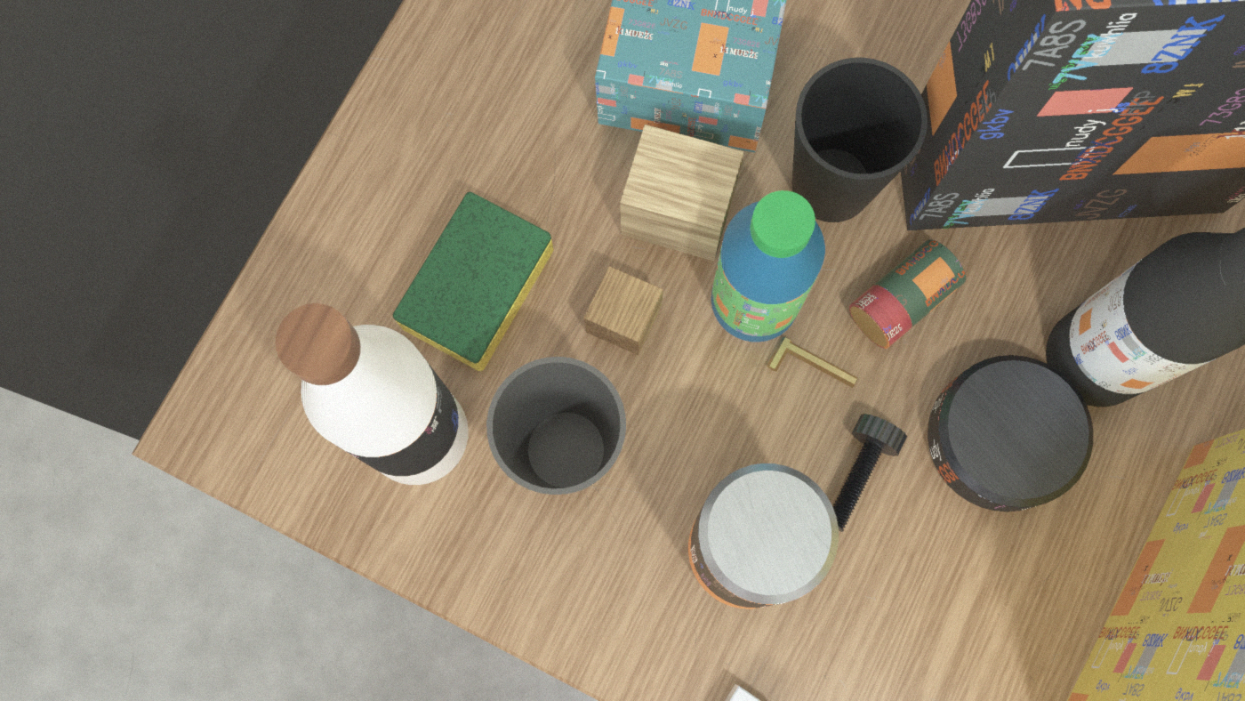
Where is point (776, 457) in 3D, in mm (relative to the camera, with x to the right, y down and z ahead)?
(89, 62, 695)

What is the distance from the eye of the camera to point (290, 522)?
69.0 centimetres

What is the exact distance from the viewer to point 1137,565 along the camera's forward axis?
673 mm

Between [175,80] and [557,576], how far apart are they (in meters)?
0.485

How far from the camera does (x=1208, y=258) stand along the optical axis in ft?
1.759

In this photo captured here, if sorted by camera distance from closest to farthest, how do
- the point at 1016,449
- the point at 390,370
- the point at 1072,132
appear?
the point at 390,370 → the point at 1072,132 → the point at 1016,449

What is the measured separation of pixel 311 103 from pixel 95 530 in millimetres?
788

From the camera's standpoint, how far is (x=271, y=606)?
5.162 feet

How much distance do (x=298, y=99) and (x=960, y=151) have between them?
677mm

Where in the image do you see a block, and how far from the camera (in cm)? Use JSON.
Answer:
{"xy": [623, 310], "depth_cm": 68.1}

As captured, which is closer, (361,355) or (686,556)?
(361,355)

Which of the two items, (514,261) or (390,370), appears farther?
(514,261)

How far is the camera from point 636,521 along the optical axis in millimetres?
688

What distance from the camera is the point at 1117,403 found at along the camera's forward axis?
0.693m

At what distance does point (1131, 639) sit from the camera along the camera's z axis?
2.048 ft

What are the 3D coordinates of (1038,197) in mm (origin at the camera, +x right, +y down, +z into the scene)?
(234, -86, 678)

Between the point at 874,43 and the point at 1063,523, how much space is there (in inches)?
12.30

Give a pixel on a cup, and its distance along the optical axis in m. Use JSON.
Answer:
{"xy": [556, 425], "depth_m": 0.697}

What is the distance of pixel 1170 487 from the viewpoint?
68.9cm
